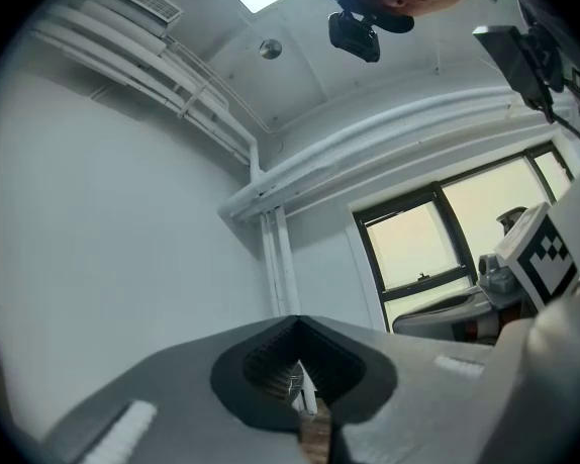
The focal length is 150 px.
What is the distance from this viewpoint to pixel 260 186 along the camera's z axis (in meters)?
1.201

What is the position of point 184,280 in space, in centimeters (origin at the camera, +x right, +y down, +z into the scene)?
(-74.9, 33.5, 93.0)

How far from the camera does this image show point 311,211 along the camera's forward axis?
4.914 feet

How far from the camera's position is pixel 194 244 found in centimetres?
110.4

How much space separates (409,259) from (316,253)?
887 mm

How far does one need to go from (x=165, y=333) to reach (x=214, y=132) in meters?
1.718

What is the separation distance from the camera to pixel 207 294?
103.9 cm

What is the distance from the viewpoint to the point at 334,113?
1.457 metres

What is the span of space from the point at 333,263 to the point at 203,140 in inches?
78.45

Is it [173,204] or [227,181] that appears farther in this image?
[227,181]

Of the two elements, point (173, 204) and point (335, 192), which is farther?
point (335, 192)

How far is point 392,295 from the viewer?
113.4 cm

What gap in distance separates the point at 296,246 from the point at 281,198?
0.483 m

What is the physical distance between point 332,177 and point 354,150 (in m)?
0.272

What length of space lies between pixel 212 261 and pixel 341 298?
1.111 metres

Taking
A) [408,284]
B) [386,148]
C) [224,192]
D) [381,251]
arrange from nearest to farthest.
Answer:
[386,148], [408,284], [381,251], [224,192]

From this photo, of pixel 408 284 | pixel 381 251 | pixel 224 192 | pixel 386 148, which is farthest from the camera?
pixel 224 192

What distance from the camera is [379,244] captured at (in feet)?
4.462

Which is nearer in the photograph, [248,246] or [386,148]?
[386,148]

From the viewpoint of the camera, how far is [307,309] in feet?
4.135

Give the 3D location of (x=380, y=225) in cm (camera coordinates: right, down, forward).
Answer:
(90.6, -6.7, 139.1)

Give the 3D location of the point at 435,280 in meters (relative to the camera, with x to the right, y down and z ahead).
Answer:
(1.248, 0.407, 0.965)

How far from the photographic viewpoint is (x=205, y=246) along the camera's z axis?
118.9 centimetres
